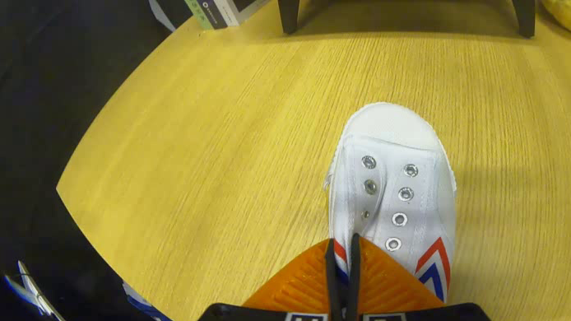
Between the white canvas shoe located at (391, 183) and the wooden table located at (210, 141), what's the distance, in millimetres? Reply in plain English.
The segment joining the white canvas shoe located at (391, 183) and the wooden table located at (210, 141) has a length of 194 mm.
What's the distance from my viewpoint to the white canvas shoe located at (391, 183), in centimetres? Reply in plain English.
From where the picture was taken, the white canvas shoe located at (391, 183) is about 13.8 cm away.
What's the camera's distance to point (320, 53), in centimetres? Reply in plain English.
In this image, the depth of point (320, 53) is roughly 27.9 cm.
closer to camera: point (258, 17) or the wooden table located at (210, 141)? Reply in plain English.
Of point (258, 17) and the wooden table located at (210, 141), the shallower in depth is the wooden table located at (210, 141).
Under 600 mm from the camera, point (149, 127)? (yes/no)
yes
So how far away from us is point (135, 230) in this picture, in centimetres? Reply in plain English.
Looking through the camera, point (135, 230) is about 25.9 cm away.
